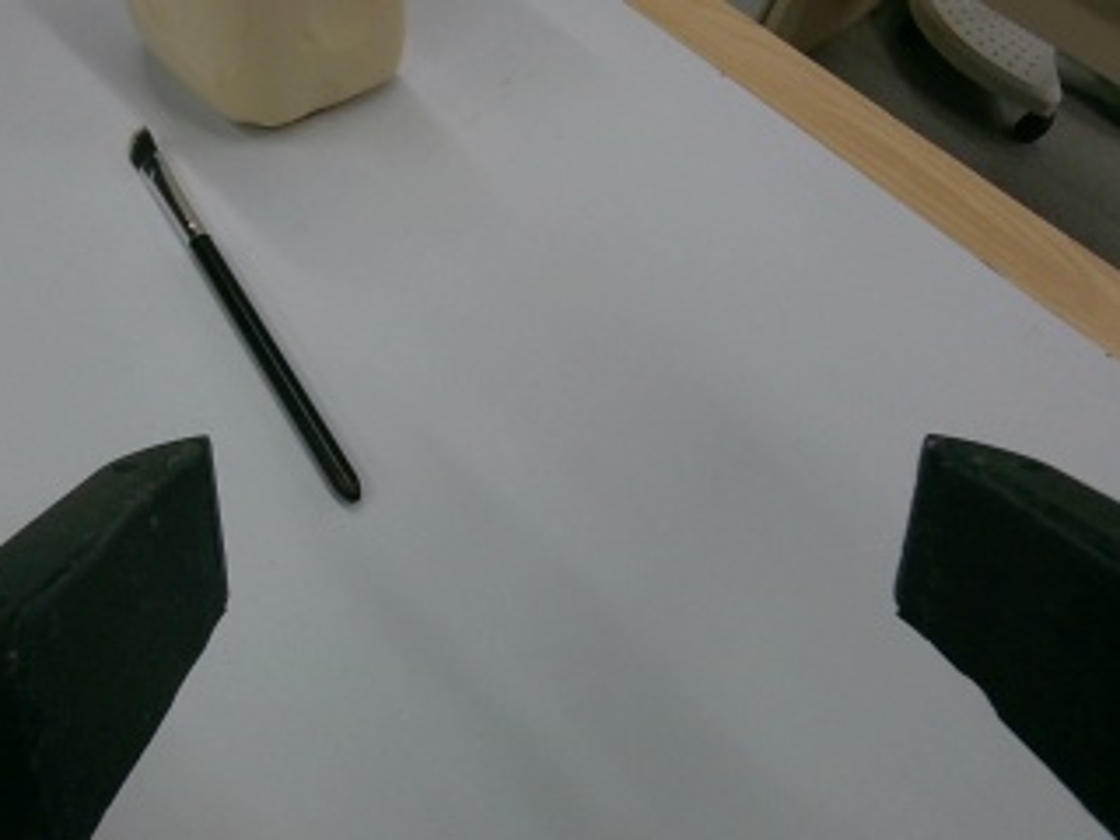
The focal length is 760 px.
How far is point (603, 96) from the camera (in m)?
0.327
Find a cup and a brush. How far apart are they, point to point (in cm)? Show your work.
Cup: pixel (271, 54), depth ≈ 24.7 cm
Brush: pixel (246, 323), depth ≈ 22.6 cm
Gap in the image plane ≈ 9.1 cm
Depth gap = 24.7 - 22.6 = 2.1 cm
Distance = √(gap in the image plane² + depth gap²) = √(9.1² + 2.1²) = 9.3 cm
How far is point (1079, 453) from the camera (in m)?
0.269
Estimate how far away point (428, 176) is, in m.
0.281
